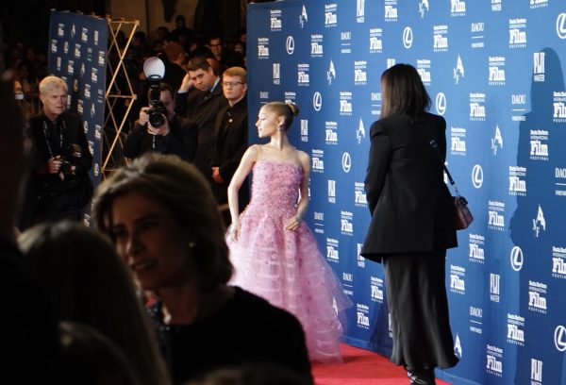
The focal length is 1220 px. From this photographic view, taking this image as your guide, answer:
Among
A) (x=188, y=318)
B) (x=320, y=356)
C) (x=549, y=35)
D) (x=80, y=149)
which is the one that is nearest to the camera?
(x=188, y=318)

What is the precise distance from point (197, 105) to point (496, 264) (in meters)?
4.82

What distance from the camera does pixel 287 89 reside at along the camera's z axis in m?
9.55

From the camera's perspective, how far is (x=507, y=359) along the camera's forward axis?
7.05 m

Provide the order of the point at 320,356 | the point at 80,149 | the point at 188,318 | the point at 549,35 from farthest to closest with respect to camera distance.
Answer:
the point at 80,149 > the point at 320,356 > the point at 549,35 > the point at 188,318

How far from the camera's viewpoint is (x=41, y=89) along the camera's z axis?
992cm

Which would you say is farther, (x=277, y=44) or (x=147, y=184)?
(x=277, y=44)

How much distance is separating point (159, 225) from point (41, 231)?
87cm

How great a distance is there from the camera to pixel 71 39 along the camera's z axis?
13781mm

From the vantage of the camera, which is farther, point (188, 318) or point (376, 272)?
point (376, 272)

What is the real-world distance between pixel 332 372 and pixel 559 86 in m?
2.61

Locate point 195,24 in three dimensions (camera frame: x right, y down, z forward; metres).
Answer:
(-1.54, -2.96, 21.53)

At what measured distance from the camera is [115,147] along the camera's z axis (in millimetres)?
16188

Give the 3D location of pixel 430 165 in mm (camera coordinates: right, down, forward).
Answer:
(831, -151, 6891)

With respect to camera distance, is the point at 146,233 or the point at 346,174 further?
the point at 346,174

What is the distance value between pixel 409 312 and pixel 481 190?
89cm

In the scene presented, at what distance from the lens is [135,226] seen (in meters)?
2.99

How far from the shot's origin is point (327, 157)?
9.09 m

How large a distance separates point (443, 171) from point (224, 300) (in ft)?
14.9

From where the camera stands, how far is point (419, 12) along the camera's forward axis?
8.03 meters

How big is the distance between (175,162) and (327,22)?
6.14 meters

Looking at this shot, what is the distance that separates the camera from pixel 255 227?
852 centimetres

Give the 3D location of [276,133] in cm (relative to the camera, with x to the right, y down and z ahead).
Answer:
(-4, -41, 849)
